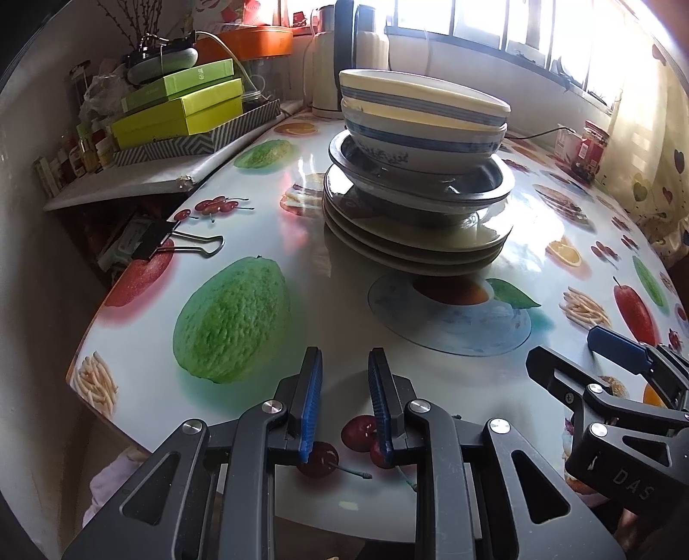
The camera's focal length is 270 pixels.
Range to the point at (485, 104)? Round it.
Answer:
9cm
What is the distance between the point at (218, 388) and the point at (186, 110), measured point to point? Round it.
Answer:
39cm
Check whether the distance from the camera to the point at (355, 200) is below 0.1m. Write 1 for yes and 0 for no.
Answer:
0
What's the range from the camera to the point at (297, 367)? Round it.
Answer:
13cm
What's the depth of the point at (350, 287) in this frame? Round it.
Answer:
16cm
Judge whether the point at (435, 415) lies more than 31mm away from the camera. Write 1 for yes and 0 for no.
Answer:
1
